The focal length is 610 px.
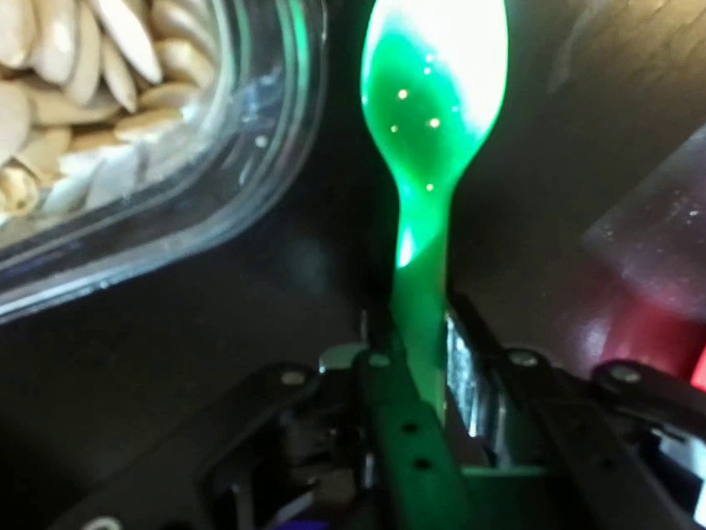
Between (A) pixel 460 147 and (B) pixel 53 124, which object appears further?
(A) pixel 460 147

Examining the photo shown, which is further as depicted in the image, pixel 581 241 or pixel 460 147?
pixel 581 241

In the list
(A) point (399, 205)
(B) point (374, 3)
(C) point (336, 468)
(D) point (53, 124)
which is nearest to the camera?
(D) point (53, 124)

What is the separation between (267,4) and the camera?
0.468 feet

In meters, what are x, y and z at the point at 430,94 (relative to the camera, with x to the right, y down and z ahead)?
(0.018, -0.040, 0.143)

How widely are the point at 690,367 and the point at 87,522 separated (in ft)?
0.591

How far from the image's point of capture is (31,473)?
0.626ft

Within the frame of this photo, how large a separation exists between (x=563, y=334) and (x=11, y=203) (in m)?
0.152

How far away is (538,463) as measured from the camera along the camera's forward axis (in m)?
0.106

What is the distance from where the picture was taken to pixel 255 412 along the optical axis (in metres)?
0.107

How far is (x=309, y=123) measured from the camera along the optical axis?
0.512 ft

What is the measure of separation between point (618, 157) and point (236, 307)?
112 mm

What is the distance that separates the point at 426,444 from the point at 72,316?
0.395 ft

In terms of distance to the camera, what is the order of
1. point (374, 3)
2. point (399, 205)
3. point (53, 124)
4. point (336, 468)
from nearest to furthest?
point (53, 124) < point (336, 468) < point (374, 3) < point (399, 205)

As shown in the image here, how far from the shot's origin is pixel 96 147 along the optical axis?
0.105 metres

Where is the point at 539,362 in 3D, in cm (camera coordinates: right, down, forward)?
(3.9, 2.0, 13.0)

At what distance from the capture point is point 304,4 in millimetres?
143

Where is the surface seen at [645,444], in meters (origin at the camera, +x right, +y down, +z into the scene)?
(0.057, 0.035, 0.124)

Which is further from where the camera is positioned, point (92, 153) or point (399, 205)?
point (399, 205)

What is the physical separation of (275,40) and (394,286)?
0.070 metres

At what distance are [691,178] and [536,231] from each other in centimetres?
4.3

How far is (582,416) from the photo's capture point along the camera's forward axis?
4.06 inches

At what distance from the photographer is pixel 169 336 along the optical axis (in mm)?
177
